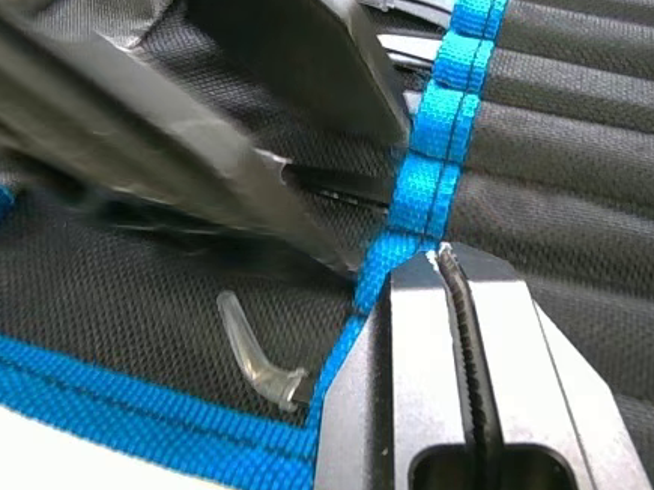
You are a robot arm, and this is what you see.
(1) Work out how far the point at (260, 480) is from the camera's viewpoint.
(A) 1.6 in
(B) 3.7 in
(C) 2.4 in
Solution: B
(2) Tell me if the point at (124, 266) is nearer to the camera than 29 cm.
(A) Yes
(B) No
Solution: A
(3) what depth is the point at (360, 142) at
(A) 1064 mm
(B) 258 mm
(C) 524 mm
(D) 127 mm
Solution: D
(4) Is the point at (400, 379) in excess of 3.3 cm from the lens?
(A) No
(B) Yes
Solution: B
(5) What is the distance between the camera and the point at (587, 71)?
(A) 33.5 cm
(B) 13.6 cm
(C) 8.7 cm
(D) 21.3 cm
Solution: B
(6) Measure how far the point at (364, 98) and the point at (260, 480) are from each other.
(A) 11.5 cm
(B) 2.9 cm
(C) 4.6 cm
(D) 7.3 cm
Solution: D
